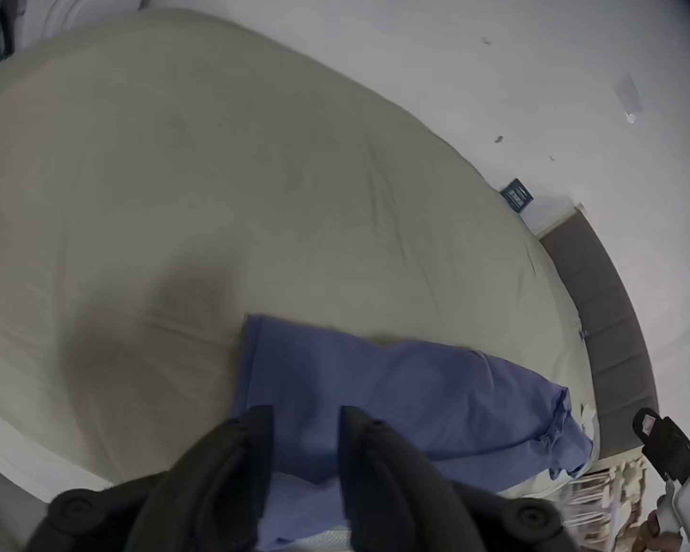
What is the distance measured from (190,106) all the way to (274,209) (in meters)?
0.18

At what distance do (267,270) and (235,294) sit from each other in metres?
0.03

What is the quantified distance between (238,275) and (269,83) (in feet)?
1.28

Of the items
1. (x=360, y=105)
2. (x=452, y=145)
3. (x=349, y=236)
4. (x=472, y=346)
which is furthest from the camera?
(x=452, y=145)

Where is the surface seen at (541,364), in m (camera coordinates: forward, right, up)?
(0.446, 0.411, -0.169)

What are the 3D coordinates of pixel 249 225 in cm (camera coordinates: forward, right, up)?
(20.3, -7.5, 4.1)

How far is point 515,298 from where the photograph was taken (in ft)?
1.61

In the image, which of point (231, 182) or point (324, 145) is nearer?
point (231, 182)

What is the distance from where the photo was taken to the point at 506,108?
88.0cm

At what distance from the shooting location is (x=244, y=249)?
0.621 feet

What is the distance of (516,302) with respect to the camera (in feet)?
1.59

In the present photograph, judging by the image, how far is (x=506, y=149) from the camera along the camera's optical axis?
1026 mm

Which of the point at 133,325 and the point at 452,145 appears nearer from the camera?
the point at 133,325

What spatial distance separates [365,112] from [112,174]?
21.35 inches

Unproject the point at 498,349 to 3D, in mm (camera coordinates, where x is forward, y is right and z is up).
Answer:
(346, 227, -101)

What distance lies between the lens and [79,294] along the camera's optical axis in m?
0.10

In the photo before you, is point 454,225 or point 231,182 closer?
point 231,182

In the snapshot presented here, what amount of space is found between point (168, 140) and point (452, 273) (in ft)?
1.21

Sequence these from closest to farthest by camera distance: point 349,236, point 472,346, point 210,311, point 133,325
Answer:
point 133,325 → point 210,311 → point 349,236 → point 472,346

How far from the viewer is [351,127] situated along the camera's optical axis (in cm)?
43.3

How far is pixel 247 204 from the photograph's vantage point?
0.698 ft

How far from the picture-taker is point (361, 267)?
253 millimetres

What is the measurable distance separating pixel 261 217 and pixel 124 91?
25.8 cm
